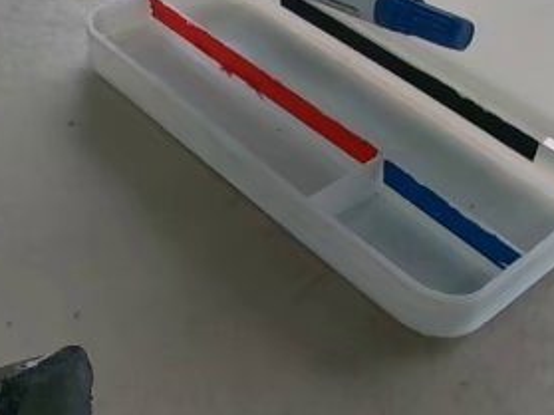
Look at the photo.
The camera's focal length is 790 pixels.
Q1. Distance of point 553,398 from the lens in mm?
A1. Its depth is about 218 millimeters.

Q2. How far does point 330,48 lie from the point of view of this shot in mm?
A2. 336 millimeters, roughly.

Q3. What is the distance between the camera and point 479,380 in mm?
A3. Depth: 222 millimeters.

